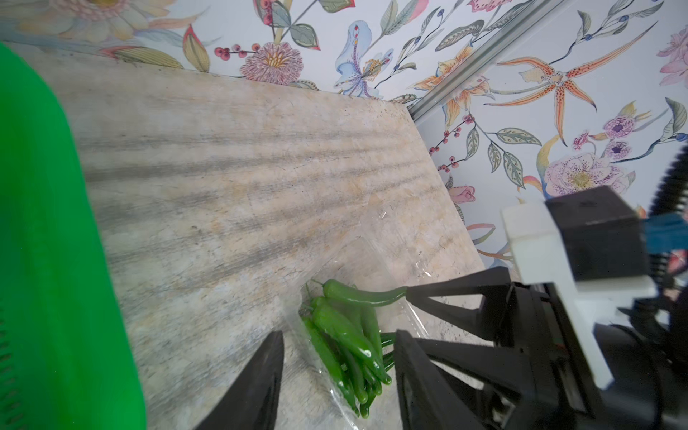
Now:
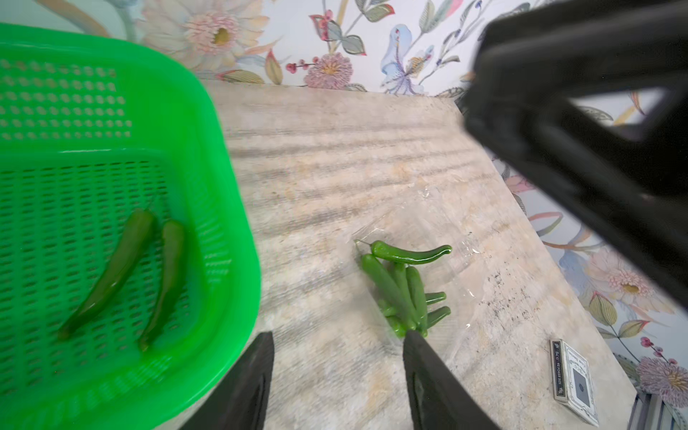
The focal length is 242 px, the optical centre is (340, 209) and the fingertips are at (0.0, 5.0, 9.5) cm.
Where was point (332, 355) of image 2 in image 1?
out of view
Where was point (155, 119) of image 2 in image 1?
out of view
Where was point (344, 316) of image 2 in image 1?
[288, 382]
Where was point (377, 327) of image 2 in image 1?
[326, 390]
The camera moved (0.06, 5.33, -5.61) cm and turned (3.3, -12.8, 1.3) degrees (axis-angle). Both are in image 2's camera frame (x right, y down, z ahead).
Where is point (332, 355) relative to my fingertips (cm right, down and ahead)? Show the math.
Match in image 1: out of view, so can't triangulate
Depth by eye ≈ 26.3 cm
Right of the camera ≈ -0.9 cm
Down from the camera ≈ 14.9 cm
From the fingertips = (right, down, depth) - fingertips = (-0.9, 14.9, 26.3) - (0.0, 5.0, 9.5) = (-0.9, 9.9, 16.8) cm
Is that point where the fingertips would close? no
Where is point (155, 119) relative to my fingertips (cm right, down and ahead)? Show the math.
Match in image 1: out of view, so can't triangulate
Depth by eye ≈ 23.9 cm
Right of the camera ≈ -18.4 cm
Down from the camera ≈ -8.4 cm
From the fingertips = (right, down, depth) - fingertips = (-18.4, -8.4, 23.9) - (0.0, 5.0, 9.5) = (-18.4, -13.4, 14.4) cm
Is that point where the fingertips would close? no
